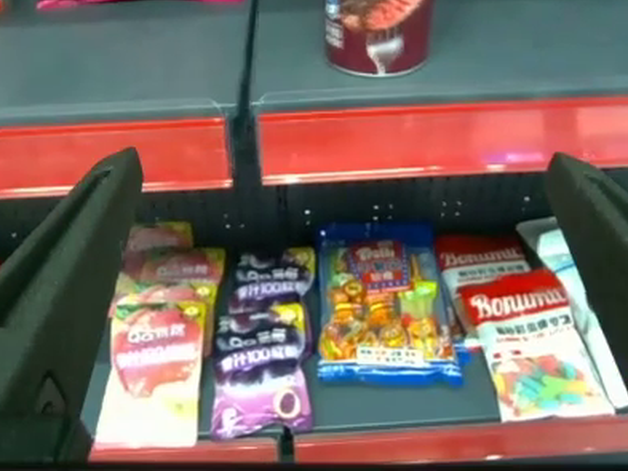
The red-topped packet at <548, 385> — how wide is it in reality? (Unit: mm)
110 millimeters
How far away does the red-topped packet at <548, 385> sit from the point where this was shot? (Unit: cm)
57.3 centimeters
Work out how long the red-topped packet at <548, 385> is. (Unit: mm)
167 millimeters
